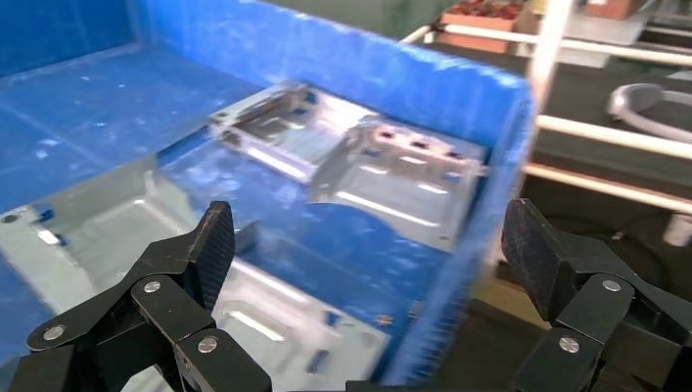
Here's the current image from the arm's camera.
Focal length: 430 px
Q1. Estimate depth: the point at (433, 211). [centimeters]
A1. Maybe 31.2 centimeters.

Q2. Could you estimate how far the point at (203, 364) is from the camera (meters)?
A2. Depth: 0.079 meters.

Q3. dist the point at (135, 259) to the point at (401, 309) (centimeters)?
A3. The distance is about 16.9 centimeters.

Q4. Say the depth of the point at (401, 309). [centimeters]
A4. Roughly 24.5 centimeters from the viewpoint.

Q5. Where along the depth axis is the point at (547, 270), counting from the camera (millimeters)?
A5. Looks like 125 millimeters.

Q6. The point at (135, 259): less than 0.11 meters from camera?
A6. No.

